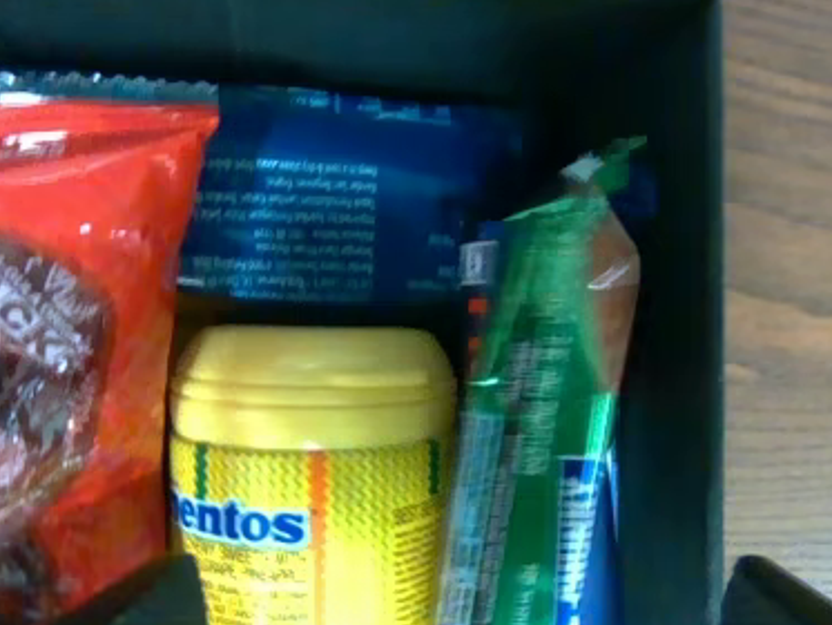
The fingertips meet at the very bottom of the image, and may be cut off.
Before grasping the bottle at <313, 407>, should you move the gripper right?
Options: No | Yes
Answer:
No
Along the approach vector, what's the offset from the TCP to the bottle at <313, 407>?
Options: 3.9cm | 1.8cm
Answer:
3.9cm
